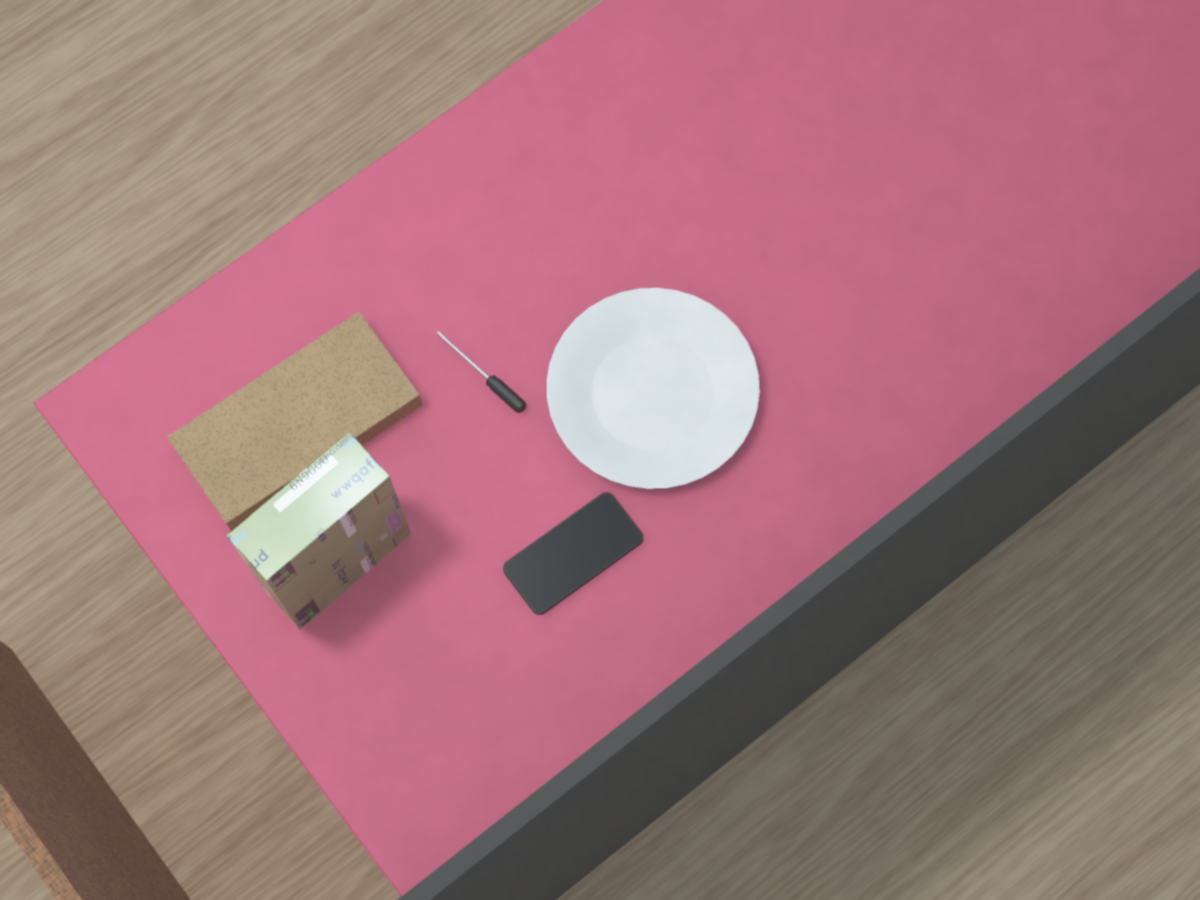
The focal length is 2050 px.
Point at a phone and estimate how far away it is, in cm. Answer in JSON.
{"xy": [573, 553], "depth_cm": 227.4}
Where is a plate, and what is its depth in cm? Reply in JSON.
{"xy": [653, 388], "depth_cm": 233.7}
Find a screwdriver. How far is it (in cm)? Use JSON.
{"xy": [494, 383], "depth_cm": 232.9}
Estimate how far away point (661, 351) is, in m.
2.350
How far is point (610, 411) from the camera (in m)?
2.329
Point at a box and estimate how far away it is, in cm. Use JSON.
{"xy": [294, 418], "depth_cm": 229.6}
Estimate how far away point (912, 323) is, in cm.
236.2
